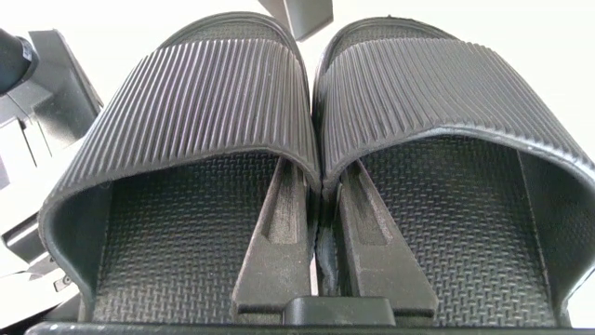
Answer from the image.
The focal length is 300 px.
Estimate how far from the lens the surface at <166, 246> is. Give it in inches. 4.2 inches
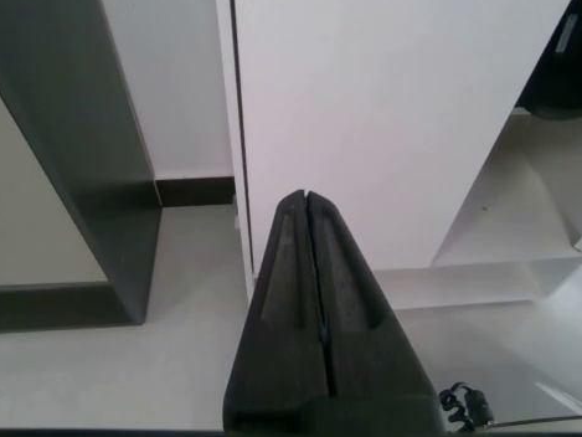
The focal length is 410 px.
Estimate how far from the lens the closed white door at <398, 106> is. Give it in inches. 14.3 inches
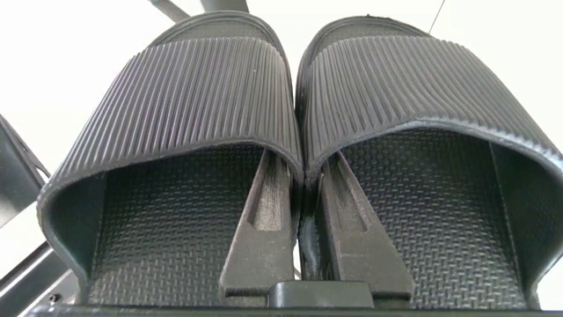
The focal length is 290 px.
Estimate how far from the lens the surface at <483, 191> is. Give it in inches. 4.3 inches
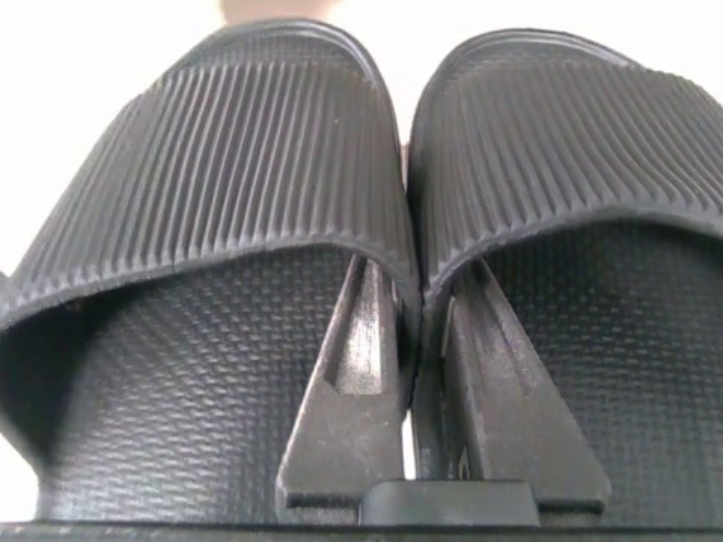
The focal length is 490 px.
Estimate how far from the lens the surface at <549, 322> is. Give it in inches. 5.5 inches
